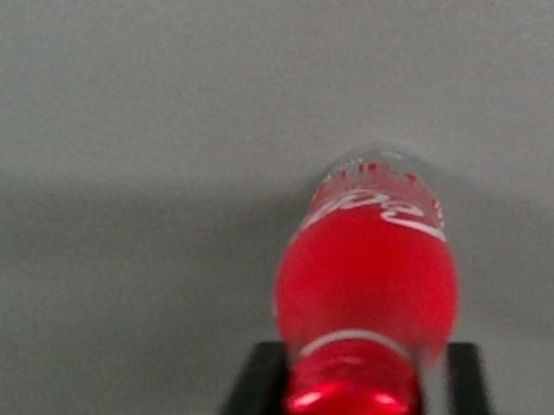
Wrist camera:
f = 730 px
Find the distance between the point at 171,218 and the camera.
Maybe 12.6 inches.
Find the distance between the point at 424,162 and the camera.
Maybe 11.6 inches.
Find the distance between the point at 408,69 and the camera.
Maybe 11.3 inches.
Find the distance between the point at 74,249 and the camera.
Maybe 13.0 inches.
Find the distance between the point at 425,143 and the camera.
Maybe 11.5 inches.
Find the distance between the point at 268,351 and the camera.
Maybe 5.6 inches.
